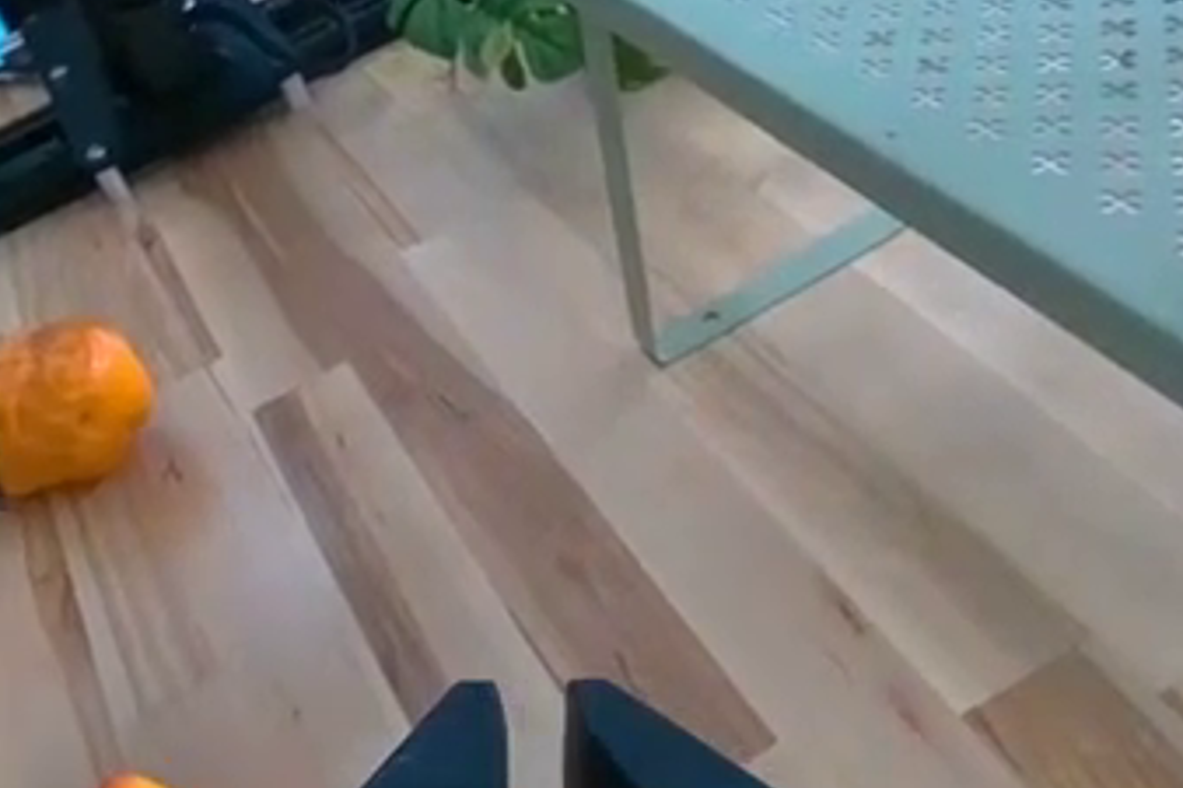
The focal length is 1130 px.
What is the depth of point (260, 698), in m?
0.368
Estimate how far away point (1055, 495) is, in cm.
33.8
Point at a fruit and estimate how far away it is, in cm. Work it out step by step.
Location: (47, 401)
Endpoints: (17, 333), (52, 487)
Size in pixels = sqrt((52 - 17)^2 + (487 - 333)^2) = 158 px
Actual size: about 6.0 cm
Depth = focal length * actual size / size in pixels = 1130 * 6.0 / 158 = 42.9 cm
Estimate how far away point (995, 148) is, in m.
0.212
